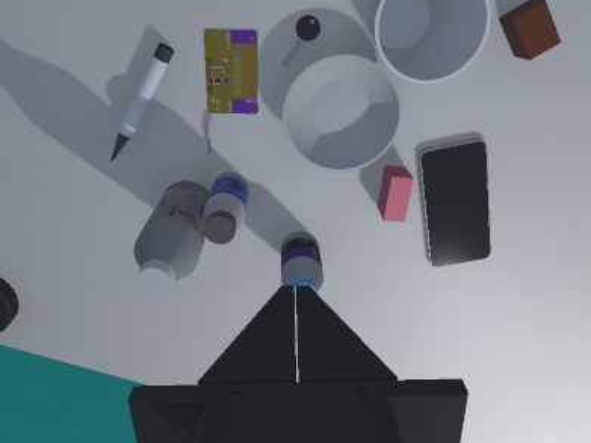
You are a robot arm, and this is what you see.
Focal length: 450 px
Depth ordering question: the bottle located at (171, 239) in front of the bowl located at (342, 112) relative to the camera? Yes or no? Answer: yes
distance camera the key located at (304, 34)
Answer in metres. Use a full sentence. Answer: The distance between the lens and the key located at (304, 34) is 0.441 m.
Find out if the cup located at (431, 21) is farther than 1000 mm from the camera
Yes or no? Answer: no
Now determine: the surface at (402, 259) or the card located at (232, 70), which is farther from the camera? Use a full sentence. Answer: In this photo, of the surface at (402, 259) and the card located at (232, 70), the more distant one is the surface at (402, 259).
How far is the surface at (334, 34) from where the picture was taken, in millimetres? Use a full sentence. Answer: Along the camera's viewing axis, the surface at (334, 34) is 445 mm out.
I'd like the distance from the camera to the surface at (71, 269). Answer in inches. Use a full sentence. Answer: The z-distance from the camera to the surface at (71, 269) is 22.2 in.
